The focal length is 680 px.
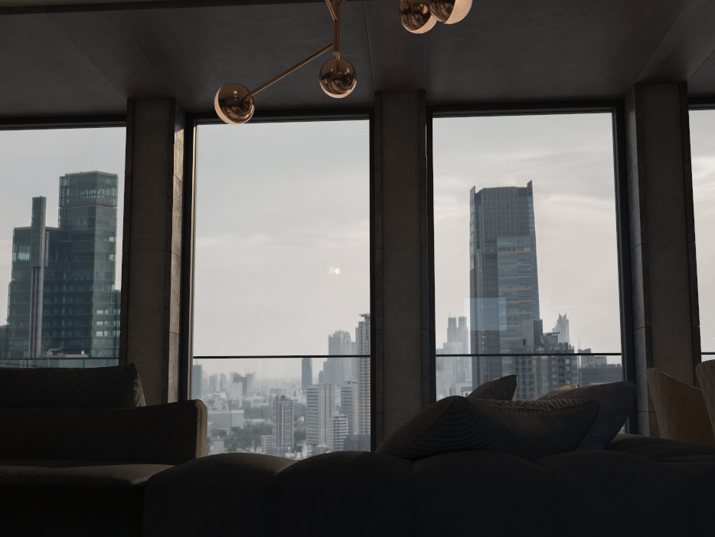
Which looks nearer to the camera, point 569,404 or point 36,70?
point 569,404

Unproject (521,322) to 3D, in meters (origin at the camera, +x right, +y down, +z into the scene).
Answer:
(1.25, 0.41, 5.11)

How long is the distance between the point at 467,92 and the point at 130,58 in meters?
2.42

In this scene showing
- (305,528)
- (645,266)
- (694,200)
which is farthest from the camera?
(694,200)

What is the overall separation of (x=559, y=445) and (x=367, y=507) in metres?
0.54

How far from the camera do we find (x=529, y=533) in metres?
0.96

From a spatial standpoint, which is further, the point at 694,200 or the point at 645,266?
the point at 694,200

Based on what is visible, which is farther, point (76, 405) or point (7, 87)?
point (7, 87)

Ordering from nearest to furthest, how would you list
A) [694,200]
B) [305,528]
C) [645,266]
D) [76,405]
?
[305,528]
[76,405]
[645,266]
[694,200]

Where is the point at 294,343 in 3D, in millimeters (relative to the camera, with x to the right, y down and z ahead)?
(-490, 583, 5222)

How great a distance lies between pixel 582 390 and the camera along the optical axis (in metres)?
1.59

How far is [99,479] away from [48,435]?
0.29 metres

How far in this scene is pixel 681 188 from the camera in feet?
16.2

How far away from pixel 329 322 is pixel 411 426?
4022 millimetres

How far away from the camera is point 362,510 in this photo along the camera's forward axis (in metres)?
0.99

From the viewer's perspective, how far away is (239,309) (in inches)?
209

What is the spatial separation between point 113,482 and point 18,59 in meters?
4.57

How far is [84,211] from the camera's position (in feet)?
18.3

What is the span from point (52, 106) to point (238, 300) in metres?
2.12

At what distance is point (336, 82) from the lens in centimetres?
345

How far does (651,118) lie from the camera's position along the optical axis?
16.6ft

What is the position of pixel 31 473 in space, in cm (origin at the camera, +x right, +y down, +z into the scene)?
(-52, 33, 107)

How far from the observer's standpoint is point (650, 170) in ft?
16.4
